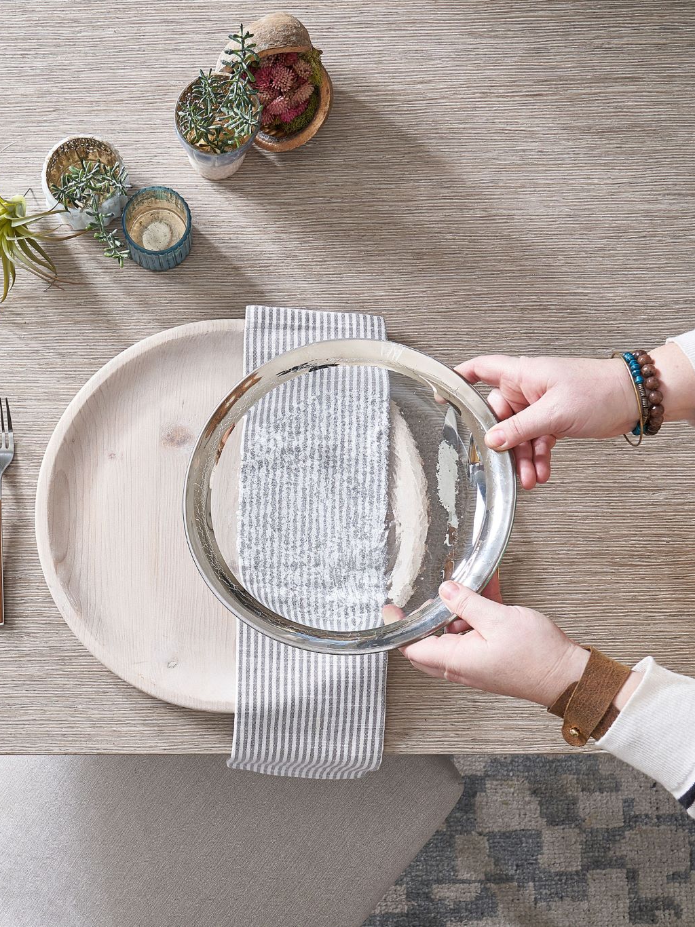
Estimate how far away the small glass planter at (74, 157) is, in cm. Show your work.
Opposite edges: (83, 135), (83, 229)
Physical size ≈ 10.0 cm
Size in the image = 229 − 135 = 94 px
Focal length ≈ 740 px
Distance from the camera = focal length × physical size ÷ size in the image = 740 × 10.0 ÷ 94 = 78.7 cm
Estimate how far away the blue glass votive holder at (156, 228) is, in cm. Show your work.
Opposite edges: (156, 186), (156, 270)
Physical size ≈ 9.1 cm
Size in the image = 270 − 186 = 84 px
Distance from the camera = focal length × physical size ÷ size in the image = 740 × 9.1 ÷ 84 = 80.2 cm
